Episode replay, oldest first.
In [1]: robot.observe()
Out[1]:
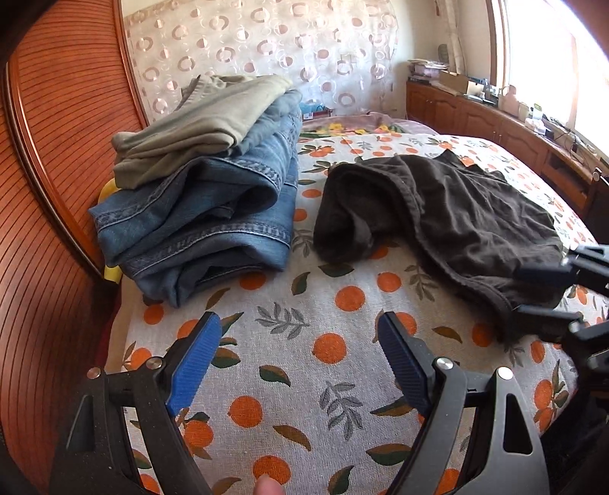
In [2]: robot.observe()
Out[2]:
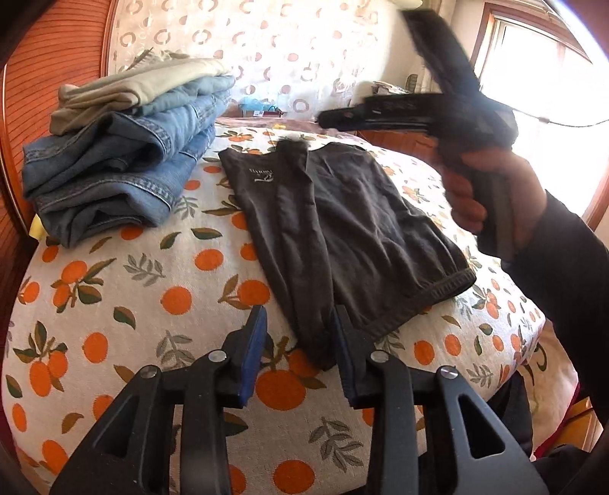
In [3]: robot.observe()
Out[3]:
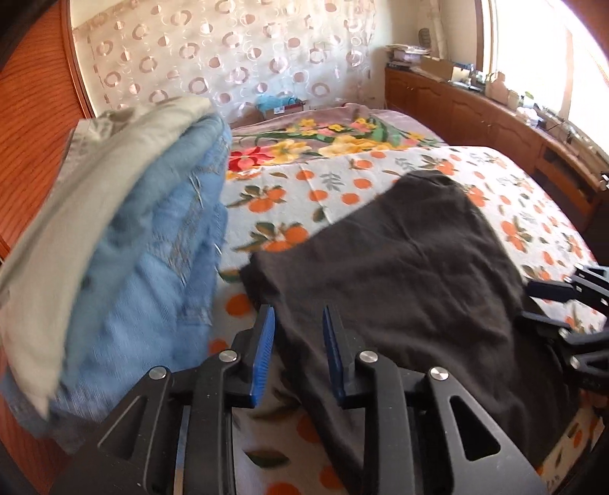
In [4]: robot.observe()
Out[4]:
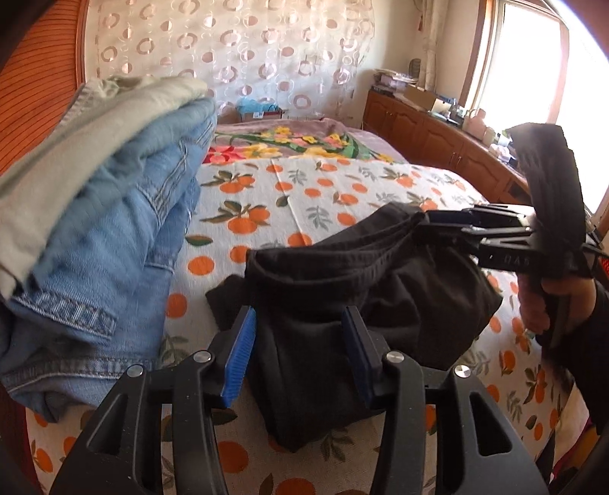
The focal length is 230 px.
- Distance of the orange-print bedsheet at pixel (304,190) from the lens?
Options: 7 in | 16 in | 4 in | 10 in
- 10 in
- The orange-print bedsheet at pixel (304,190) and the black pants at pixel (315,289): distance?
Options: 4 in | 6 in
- 6 in
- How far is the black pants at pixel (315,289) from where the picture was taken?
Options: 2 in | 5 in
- 5 in
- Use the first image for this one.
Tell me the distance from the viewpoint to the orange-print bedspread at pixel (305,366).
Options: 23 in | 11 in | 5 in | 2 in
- 5 in
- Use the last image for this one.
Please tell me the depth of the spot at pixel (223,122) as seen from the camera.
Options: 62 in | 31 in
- 62 in
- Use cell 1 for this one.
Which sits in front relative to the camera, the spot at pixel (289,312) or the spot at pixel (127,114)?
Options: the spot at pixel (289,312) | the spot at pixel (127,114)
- the spot at pixel (289,312)
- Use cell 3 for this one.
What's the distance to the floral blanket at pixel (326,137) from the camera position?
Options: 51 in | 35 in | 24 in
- 35 in
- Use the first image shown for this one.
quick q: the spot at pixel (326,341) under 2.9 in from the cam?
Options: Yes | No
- No
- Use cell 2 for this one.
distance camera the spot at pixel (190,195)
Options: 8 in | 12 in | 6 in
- 8 in
